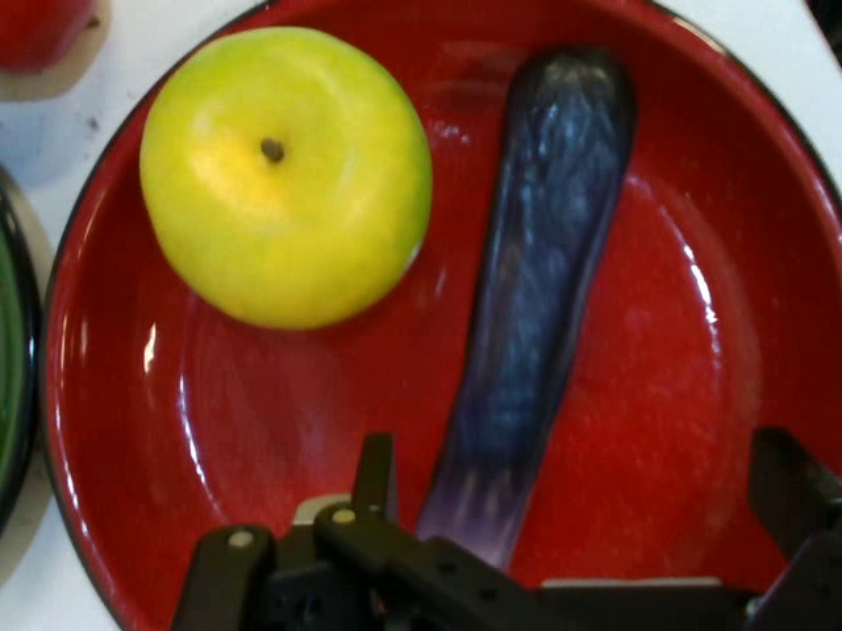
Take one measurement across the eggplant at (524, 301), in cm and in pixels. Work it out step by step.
Real size ≈ 3.1 cm
Endpoints: (475, 291), (582, 314)
Size in the image = √((582 − 475)² + (314 − 291)²) = 109 px
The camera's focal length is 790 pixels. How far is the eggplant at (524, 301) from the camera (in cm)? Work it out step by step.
Distance from the camera = focal length × real size ÷ size in the image = 790 × 3.1 ÷ 109 = 22.5 cm
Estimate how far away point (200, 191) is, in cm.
20.5
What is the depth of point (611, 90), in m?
0.233
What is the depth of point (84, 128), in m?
0.289
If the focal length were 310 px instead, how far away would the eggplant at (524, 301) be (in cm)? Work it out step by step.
Distance from the camera = focal length × real size ÷ size in the image = 310 × 3.1 ÷ 109 = 8.8 cm
